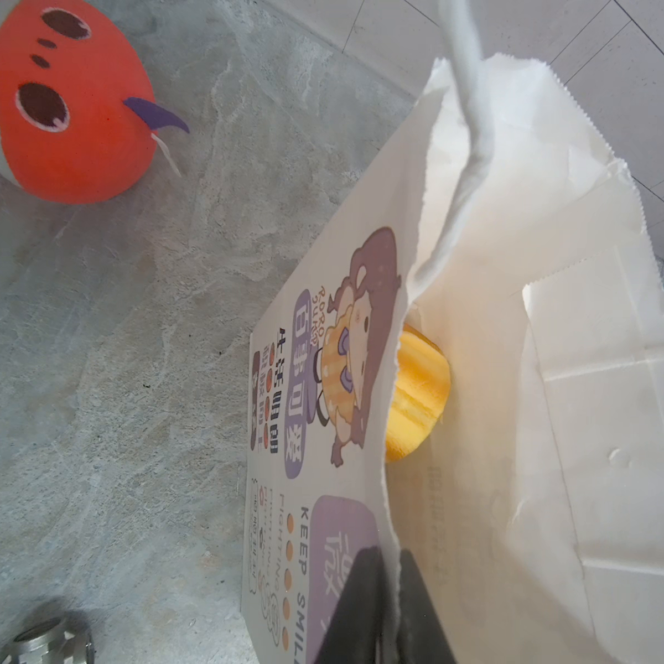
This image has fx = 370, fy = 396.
In which direction and by how much should the end effector translate sideways to align with the red plush fish near (42, 108)? Answer in cm.

left 19.4cm

up/down in my cam frame to face the red plush fish near (42, 108)

up

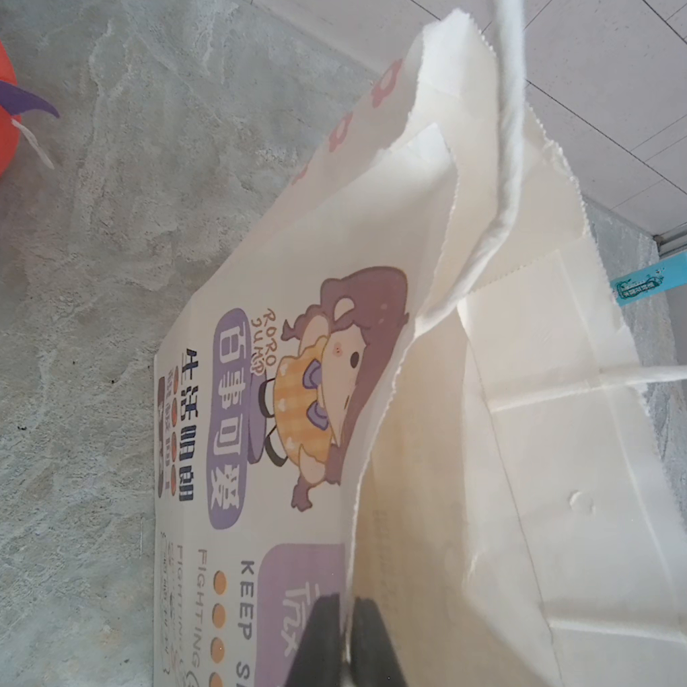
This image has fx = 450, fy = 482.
In which direction and by how much should the end effector translate sideways to align with the white paper bag near (517, 419)? Answer in cm.

right 8.7cm

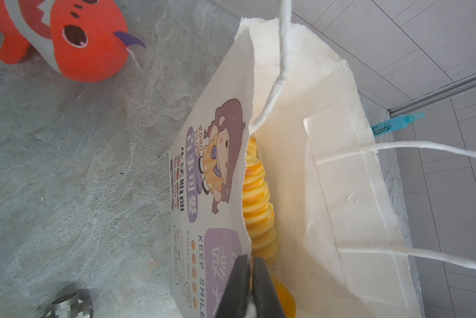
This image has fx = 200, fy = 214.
In which direction and by how much should the end effector translate sideways to align with the red plush fish near (62, 30)? Answer in cm.

left 21.4cm

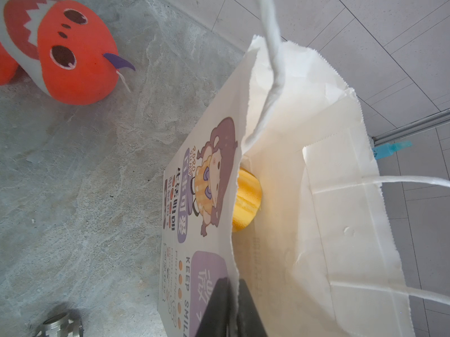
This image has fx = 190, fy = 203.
In which direction and by how much should the end effector translate sideways to align with the red plush fish near (56, 58)? Answer in cm.

left 19.8cm

